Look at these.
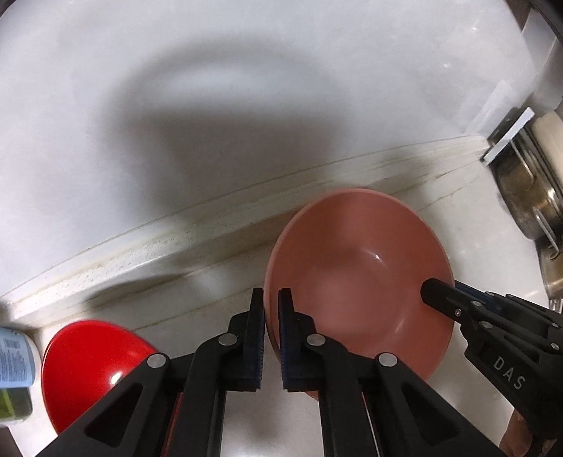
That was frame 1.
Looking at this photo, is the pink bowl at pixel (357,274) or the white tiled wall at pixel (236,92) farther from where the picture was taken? Probably the pink bowl.
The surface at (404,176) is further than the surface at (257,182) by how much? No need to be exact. The surface at (404,176) sits 6 cm further back.
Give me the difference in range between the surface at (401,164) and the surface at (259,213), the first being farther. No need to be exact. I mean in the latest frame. The surface at (401,164) sits 4 cm further back.
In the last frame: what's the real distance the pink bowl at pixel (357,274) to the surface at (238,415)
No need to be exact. Approximately 13 cm.
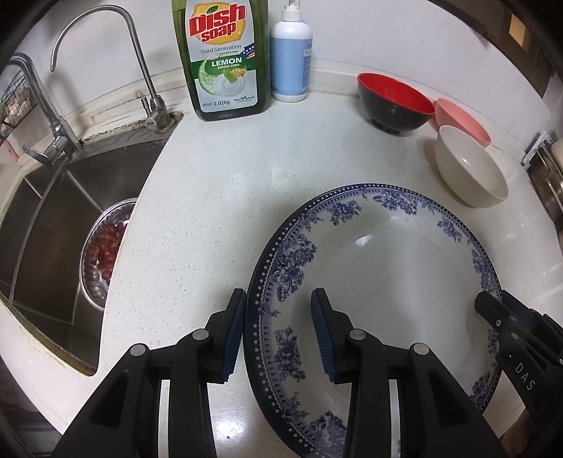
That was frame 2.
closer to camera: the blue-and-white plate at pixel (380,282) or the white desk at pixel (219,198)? The nearer one is the blue-and-white plate.
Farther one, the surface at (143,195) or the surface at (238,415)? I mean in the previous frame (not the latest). The surface at (238,415).
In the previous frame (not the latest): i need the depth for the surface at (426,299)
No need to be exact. 13 cm from the camera.
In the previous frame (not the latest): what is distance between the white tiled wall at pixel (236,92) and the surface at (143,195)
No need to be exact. Close to 6 cm.
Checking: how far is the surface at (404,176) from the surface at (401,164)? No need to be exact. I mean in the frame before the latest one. Close to 2 cm.
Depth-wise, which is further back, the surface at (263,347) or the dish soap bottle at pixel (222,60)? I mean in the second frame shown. The dish soap bottle at pixel (222,60) is the farther one.
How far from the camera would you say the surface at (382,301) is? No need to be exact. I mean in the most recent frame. Somewhere near 14 cm.
